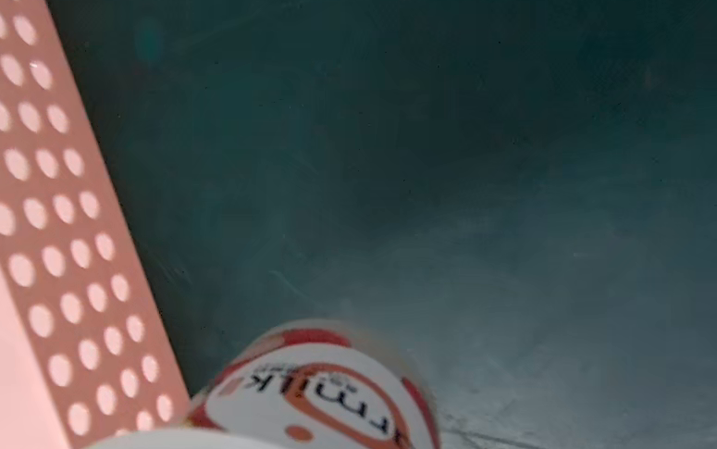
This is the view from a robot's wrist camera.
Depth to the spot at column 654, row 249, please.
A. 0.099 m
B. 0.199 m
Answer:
B.
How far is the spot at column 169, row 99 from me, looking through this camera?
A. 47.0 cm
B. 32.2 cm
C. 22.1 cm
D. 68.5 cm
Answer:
C.
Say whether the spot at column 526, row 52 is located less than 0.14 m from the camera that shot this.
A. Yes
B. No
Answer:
B.
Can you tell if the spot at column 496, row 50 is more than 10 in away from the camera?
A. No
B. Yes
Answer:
A.
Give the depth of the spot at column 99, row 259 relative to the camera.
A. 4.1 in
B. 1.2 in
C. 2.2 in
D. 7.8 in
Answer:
D.
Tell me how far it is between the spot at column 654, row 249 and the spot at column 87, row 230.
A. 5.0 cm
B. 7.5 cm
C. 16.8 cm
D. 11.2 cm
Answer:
C.
